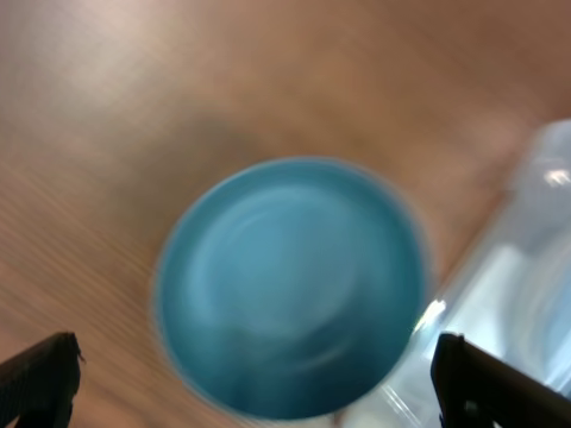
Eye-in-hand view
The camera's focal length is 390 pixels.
Prompt: Pixel (283, 310) to pixel (528, 362), how far in mm? Number only.
Response: 242

Prompt: Can you estimate how far pixel (315, 183) is from pixel (124, 171) in mm? Number only.
Response: 147

Prompt: Could you tell me how far apart pixel (27, 316) and pixel (550, 55) really are in mm? Number only.
Response: 479

Prompt: Where along the depth axis is pixel (27, 316), counting from the camera in mm? Number only.
Response: 292

Prompt: How far into the scene is pixel (550, 55), counting from the camera in mm? Number only.
Response: 336

